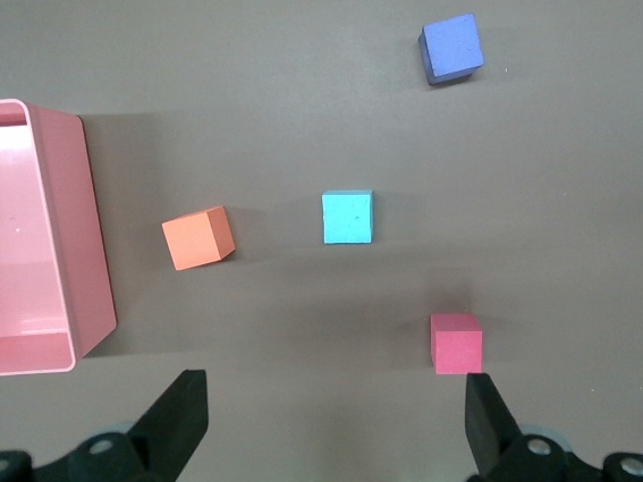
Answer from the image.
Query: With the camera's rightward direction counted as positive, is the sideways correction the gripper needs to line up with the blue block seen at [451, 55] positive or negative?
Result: positive
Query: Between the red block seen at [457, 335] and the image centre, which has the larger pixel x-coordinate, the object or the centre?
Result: the object
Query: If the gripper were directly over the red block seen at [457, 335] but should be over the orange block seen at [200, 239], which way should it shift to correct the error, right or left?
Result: left
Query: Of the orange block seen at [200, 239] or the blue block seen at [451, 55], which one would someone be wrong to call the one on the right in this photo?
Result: the orange block
